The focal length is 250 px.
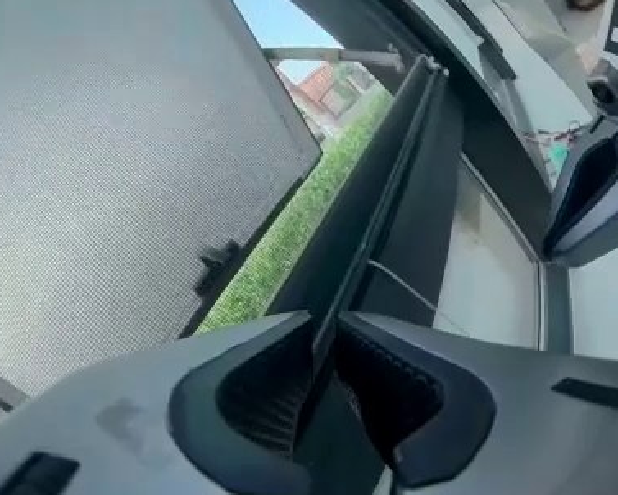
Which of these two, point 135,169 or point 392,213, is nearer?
point 392,213

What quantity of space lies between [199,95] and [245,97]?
10.8cm

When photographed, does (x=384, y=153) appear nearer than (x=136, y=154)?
Yes

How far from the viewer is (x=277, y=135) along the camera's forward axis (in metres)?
0.542

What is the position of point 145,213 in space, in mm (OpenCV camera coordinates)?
(-270, -45, 370)

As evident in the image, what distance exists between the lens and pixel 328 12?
0.336 m

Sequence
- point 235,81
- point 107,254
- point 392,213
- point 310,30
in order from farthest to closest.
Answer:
point 235,81
point 310,30
point 107,254
point 392,213

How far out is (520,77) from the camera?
3.675 feet

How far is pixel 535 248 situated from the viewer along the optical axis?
0.565 m

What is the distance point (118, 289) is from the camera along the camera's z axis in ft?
1.146

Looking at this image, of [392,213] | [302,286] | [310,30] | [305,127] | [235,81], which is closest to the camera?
[302,286]

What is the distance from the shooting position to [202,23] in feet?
1.218

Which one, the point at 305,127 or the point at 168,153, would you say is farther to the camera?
the point at 305,127

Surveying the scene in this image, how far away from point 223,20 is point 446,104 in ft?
1.685

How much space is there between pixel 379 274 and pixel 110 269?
39.7 cm

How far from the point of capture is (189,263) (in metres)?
0.427

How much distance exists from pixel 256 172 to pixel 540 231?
2.462 feet

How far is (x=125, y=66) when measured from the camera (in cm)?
30.0

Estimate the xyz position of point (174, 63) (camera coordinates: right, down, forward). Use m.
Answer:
(-0.266, -0.335, 0.357)

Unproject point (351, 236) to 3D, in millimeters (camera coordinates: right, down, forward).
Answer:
(26, -6, 149)

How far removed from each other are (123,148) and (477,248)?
28.66 inches

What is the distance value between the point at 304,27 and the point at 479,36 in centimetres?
177.9

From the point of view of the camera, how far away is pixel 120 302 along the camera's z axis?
1.152 feet
